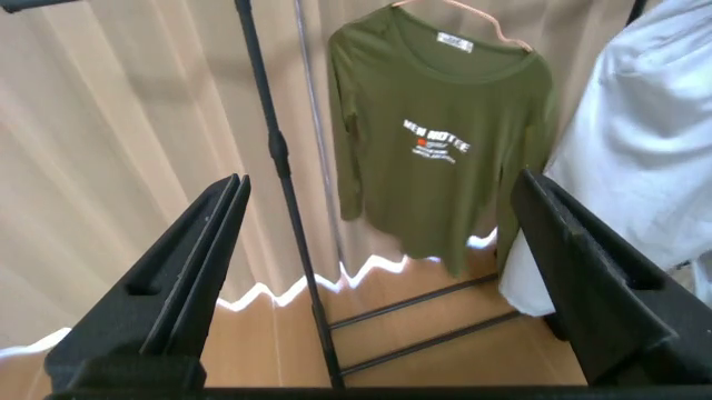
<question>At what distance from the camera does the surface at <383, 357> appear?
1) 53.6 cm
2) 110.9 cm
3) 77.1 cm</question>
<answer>2</answer>
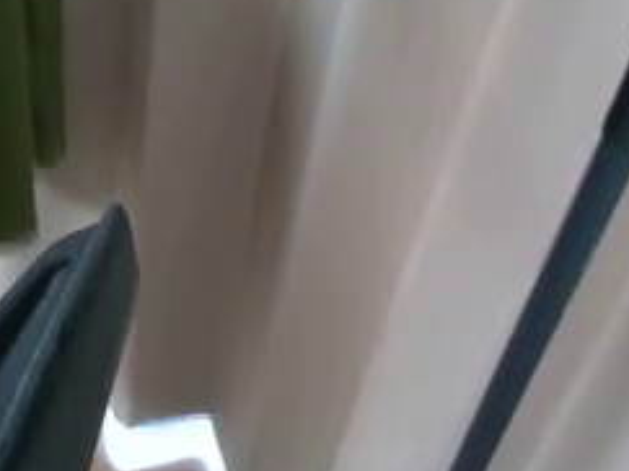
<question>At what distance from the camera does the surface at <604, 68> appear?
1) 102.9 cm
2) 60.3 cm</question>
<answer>2</answer>
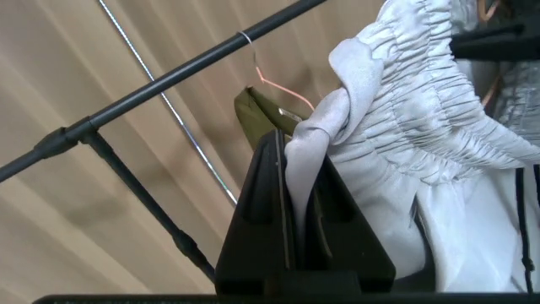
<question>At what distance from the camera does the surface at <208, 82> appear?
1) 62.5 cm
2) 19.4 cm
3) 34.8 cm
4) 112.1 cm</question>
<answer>1</answer>
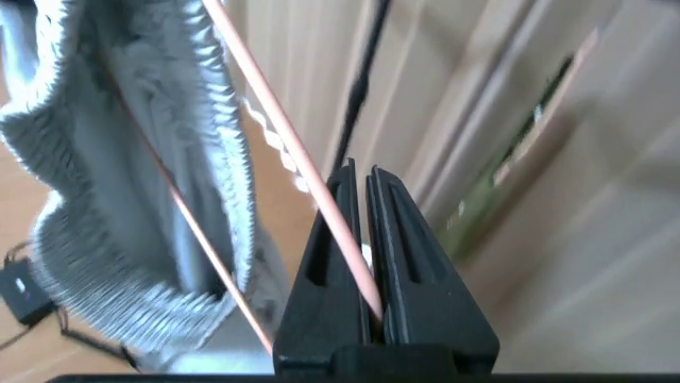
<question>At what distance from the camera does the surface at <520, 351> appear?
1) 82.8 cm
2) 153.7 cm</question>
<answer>1</answer>
